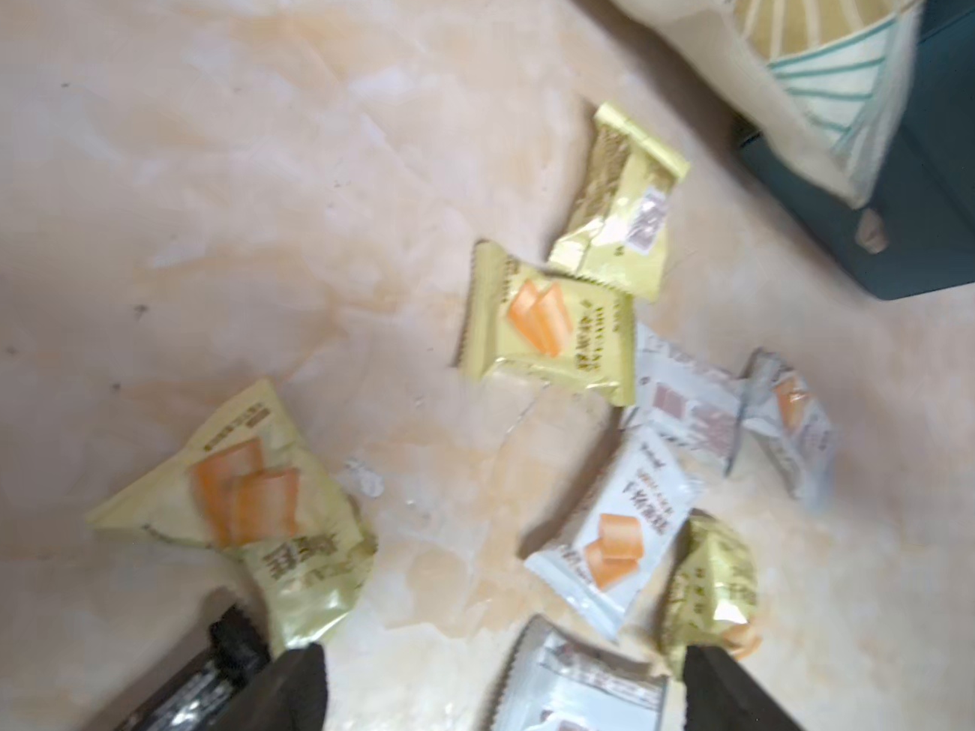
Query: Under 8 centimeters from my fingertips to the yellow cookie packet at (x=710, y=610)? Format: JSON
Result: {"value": false}
